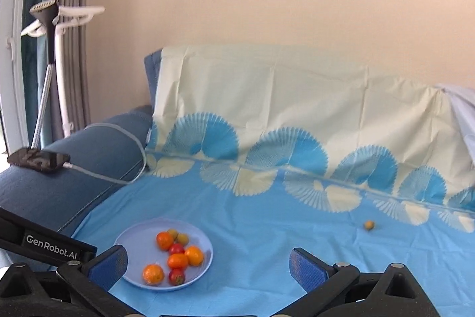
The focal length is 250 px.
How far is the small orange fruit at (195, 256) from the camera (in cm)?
47.6
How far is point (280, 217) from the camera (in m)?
0.62
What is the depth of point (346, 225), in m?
0.59
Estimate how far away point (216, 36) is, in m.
0.84
